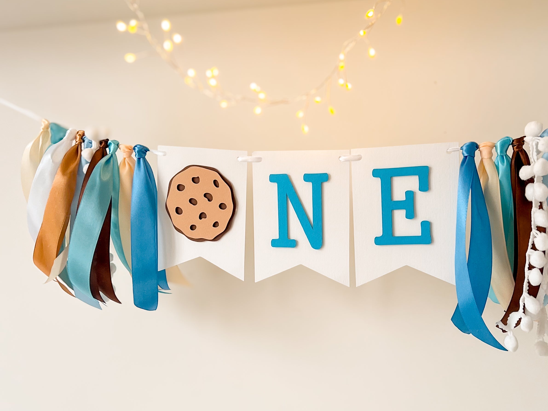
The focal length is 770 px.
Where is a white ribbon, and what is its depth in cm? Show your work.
Pixel: (46, 181)
Edges: (30, 235), (69, 129)
Size in pixels = sqrt((69 - 30)^2 + (235 - 129)^2) = 113 px
Real size: about 13.5 cm
Distance from the camera = focal length * real size / size in pixels = 770 * 13.5 / 113 = 92.0 cm
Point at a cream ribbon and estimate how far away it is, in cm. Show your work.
Pixel: (497, 226)
Edges: (485, 142), (506, 308)
Size in pixels = sqrt((506 - 485)^2 + (308 - 142)^2) = 167 px
Real size: about 17.7 cm
Distance from the camera = focal length * real size / size in pixels = 770 * 17.7 / 167 = 81.6 cm
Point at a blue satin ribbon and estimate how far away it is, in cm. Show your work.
Pixel: (478, 253)
Edges: (468, 142), (476, 337)
Size in pixels = sqrt((476 - 468)^2 + (337 - 142)^2) = 195 px
Real size: about 20.2 cm
Distance from the camera = focal length * real size / size in pixels = 770 * 20.2 / 195 = 79.8 cm
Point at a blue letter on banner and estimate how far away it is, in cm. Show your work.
Pixel: (401, 205)
Edges: (400, 168), (402, 244)
Size in pixels = sqrt((402 - 400)^2 + (244 - 168)^2) = 76 px
Real size: about 8.4 cm
Distance from the camera = focal length * real size / size in pixels = 770 * 8.4 / 76 = 85.1 cm
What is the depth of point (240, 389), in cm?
104.8
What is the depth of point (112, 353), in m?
1.09
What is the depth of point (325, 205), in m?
0.86
